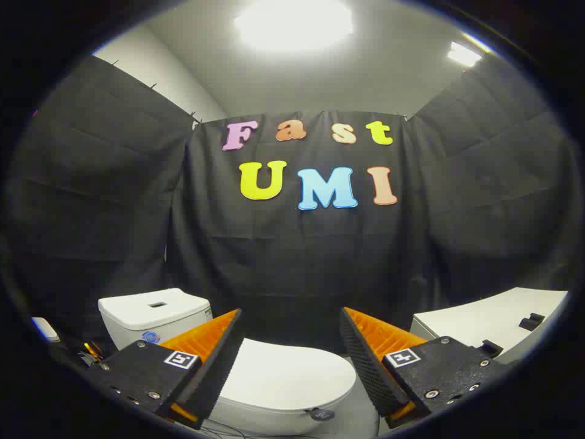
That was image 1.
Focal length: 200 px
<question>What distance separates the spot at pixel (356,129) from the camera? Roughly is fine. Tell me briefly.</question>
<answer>Depth: 51 inches.</answer>
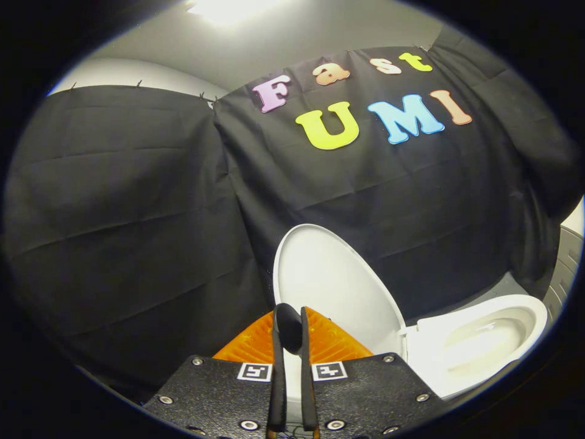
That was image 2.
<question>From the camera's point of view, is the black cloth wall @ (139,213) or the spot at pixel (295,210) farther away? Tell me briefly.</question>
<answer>I'd go with the spot at pixel (295,210).</answer>
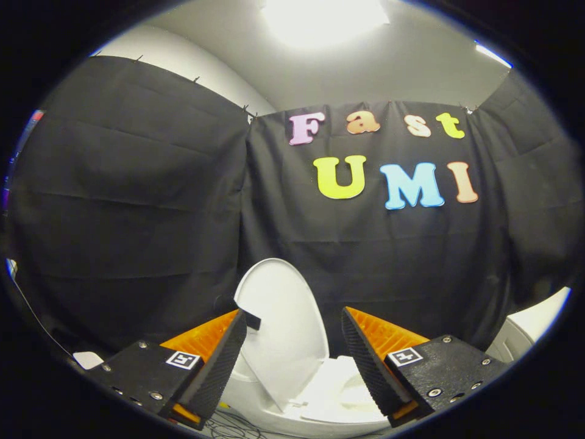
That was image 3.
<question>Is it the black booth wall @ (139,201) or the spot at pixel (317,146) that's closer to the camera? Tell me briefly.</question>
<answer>The closer one is the black booth wall @ (139,201).</answer>
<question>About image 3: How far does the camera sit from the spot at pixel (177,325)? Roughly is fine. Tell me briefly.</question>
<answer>29 inches or so.</answer>
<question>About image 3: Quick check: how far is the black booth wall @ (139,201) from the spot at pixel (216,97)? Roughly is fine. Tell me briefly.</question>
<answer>Close to 39 inches.</answer>
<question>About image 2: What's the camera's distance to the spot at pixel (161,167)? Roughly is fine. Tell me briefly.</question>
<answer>The camera is 30 inches from the spot at pixel (161,167).</answer>
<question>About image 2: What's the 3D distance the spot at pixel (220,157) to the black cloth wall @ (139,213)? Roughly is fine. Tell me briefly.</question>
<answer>I get 25 inches.</answer>
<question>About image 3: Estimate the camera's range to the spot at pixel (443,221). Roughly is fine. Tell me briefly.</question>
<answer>Depth: 35 inches.</answer>
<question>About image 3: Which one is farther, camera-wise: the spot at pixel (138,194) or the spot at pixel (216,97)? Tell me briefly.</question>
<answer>The more distant is the spot at pixel (216,97).</answer>
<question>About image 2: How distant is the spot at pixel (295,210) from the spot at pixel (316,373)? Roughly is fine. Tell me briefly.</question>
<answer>Estimated: 38 inches.</answer>
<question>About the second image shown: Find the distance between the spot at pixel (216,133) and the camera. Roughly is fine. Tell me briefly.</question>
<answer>44 inches, roughly.</answer>
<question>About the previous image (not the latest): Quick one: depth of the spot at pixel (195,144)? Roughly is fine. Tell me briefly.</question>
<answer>Close to 38 inches.</answer>
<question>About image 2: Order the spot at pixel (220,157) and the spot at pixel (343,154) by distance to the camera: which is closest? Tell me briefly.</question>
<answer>I'd say the spot at pixel (343,154).</answer>
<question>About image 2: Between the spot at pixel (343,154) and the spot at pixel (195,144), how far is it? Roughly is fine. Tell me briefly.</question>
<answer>About 32 inches, straight-line.</answer>
